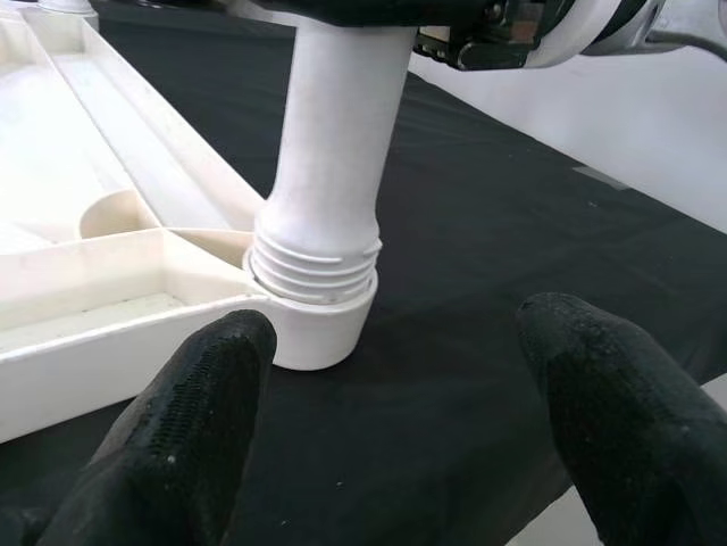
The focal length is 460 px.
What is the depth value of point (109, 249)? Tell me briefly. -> Somewhere near 0.200 m.
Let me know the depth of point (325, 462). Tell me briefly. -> Roughly 0.193 m.
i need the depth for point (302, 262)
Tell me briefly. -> Close to 0.184 m.
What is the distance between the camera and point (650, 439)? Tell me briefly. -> 0.062 m, roughly.
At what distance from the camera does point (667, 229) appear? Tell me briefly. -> Roughly 0.512 m from the viewpoint.
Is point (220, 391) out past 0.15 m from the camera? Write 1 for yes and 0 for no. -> 0
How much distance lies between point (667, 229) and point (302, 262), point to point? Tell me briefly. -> ~0.486 m
